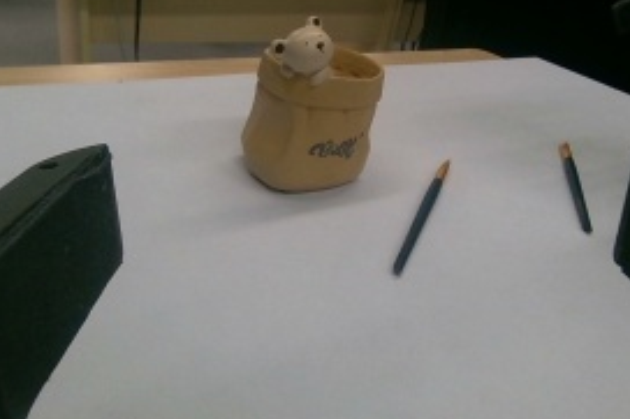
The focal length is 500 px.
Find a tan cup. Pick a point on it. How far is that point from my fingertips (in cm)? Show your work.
Where the fingertips would meet: pixel (360, 186), depth ≈ 11.2 cm
Tan cup: pixel (306, 128), depth ≈ 29.3 cm
Ahead = object depth − fingertip depth = 29.3 − 11.2 = 18.1 cm
Right of the fingertips ≈ -1.4 cm
Down from the fingertips ≈ -2.3 cm
Distance = √(ahead² + right² + down²) = √(18.1² + (-1.4)² + (-2.3)²) = 18.3 cm
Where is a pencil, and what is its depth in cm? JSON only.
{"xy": [431, 193], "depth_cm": 33.3}
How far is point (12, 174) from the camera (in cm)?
28.4
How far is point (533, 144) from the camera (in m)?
0.449
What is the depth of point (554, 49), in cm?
126.7
